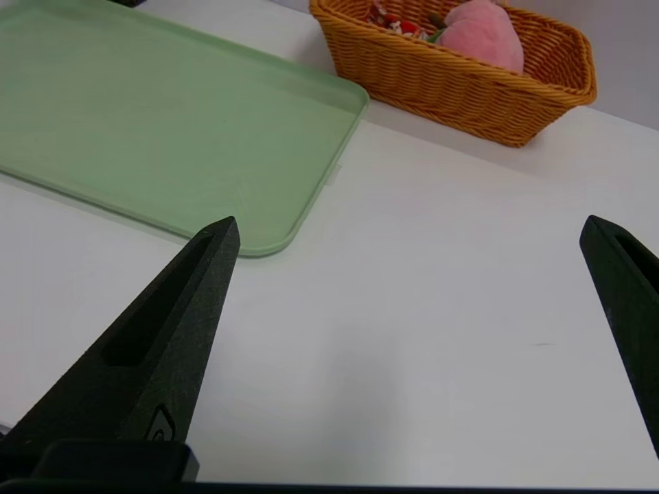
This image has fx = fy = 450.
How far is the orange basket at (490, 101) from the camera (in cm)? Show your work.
Actual size ~ 26.1 cm
Edge pixels: (336, 68), (595, 81)
Size in the image = sqrt((595 - 336)**2 + (81 - 68)**2) = 259 px
Distance from the camera = focal length * actual size / size in the image = 450 * 26.1 / 259 = 45.3 cm
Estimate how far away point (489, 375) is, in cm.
29.7
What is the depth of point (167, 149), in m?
0.38
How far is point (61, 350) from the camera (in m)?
0.25
